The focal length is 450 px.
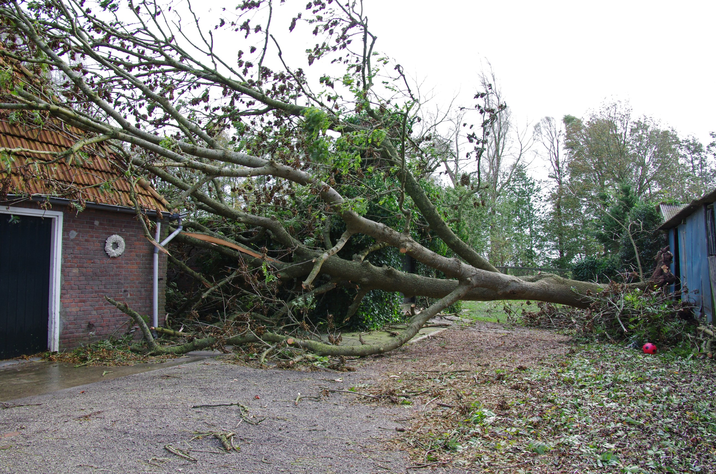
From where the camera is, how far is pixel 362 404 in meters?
4.42

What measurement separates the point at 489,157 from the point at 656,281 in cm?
2404

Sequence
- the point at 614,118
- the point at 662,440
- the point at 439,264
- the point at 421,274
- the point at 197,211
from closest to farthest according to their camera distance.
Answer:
the point at 662,440 → the point at 439,264 → the point at 197,211 → the point at 421,274 → the point at 614,118

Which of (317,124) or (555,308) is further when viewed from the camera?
(555,308)

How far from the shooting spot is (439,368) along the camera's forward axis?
621 cm

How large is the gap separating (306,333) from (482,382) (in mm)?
3482

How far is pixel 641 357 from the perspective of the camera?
6.45 metres

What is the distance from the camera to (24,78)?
7.29 meters

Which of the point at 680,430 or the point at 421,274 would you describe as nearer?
the point at 680,430

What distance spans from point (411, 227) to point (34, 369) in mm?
7558

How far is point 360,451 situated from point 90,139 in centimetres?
472

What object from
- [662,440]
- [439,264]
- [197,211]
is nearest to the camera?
[662,440]

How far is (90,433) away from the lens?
11.0 ft

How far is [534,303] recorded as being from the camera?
15.9 metres

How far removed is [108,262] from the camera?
738cm

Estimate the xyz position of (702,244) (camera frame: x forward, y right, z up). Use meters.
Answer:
(8.01, 6.16, -0.14)

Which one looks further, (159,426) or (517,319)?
(517,319)

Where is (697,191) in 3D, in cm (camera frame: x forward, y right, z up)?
(2733, 2072, 277)

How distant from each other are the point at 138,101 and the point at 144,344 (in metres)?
4.29

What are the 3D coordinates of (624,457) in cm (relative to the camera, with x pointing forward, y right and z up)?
(306, 182, -151)

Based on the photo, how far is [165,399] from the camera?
168 inches

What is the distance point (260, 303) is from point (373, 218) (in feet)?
11.8

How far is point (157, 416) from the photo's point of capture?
12.3 ft
